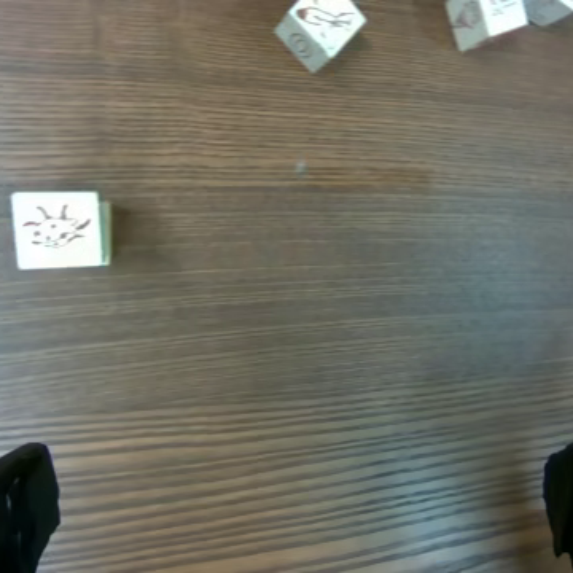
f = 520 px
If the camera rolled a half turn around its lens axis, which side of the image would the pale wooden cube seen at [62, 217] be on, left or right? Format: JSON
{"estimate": "right"}
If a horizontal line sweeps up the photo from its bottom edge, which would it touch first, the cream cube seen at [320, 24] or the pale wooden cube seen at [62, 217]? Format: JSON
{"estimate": "the pale wooden cube"}
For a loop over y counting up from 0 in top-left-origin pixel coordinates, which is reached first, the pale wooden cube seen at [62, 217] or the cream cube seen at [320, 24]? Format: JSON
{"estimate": "the cream cube"}
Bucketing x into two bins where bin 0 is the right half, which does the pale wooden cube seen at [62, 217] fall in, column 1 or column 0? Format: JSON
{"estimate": "column 1"}
